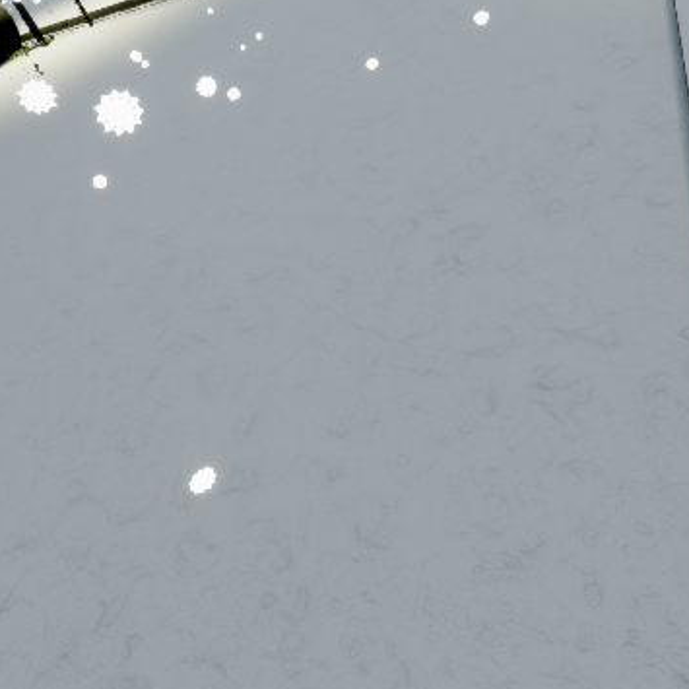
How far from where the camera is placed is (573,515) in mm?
3020

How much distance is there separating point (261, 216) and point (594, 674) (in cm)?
441

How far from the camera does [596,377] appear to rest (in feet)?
11.2

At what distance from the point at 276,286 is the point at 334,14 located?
688 cm

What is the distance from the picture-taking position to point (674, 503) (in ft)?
9.53

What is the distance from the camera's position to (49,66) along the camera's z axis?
14.6 meters

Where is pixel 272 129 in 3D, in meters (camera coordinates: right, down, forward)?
(-0.87, -2.64, 7.18)

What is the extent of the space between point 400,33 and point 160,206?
413 cm

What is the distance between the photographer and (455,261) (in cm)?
445

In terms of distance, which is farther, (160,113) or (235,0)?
(235,0)

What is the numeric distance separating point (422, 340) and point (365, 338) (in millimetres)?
395

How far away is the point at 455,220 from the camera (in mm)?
4767

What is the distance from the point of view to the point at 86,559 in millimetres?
3816

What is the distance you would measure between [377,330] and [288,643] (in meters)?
1.90

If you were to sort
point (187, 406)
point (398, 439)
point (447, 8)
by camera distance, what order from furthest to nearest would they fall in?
1. point (447, 8)
2. point (187, 406)
3. point (398, 439)

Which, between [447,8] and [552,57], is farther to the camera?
[447,8]

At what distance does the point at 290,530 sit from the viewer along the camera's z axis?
137 inches

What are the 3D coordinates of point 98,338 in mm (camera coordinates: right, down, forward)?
(-2100, -91, 5330)

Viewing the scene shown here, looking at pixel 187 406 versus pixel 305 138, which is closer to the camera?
pixel 187 406

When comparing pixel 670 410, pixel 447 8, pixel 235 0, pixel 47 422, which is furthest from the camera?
pixel 235 0

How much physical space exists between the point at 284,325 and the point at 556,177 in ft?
7.82

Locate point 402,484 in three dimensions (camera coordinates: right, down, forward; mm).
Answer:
(302, 689, 3422)

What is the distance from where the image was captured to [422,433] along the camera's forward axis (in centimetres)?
360
